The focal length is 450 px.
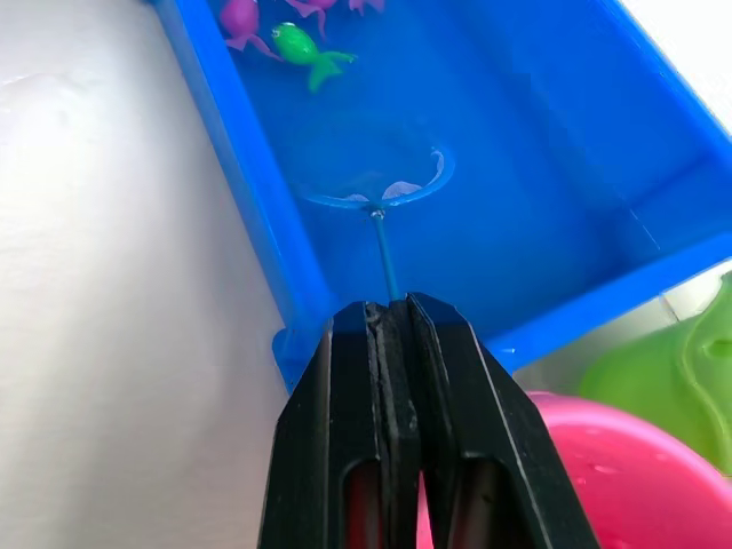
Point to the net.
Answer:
[378,183]

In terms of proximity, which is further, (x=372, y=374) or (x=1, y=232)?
(x=1, y=232)

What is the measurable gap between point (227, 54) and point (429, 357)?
12.9 cm

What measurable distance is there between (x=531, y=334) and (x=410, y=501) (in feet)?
0.284

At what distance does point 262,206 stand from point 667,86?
17.7 cm

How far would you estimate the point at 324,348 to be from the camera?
7.1 centimetres

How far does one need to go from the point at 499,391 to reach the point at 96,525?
0.147 meters

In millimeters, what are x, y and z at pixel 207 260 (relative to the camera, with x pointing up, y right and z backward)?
(4, -66, -185)

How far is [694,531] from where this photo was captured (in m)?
0.127

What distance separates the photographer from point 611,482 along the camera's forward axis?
134mm

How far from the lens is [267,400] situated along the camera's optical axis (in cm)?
17.0

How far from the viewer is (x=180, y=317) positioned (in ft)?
0.569

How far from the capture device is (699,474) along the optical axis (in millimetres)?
122

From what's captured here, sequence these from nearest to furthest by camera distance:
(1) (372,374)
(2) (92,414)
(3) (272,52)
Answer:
1. (1) (372,374)
2. (2) (92,414)
3. (3) (272,52)

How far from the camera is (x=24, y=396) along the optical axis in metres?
0.153

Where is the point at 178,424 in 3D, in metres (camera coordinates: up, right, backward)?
(-0.056, -0.068, -0.161)

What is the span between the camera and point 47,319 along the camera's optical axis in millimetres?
162

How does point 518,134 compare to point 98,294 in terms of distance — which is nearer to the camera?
point 98,294
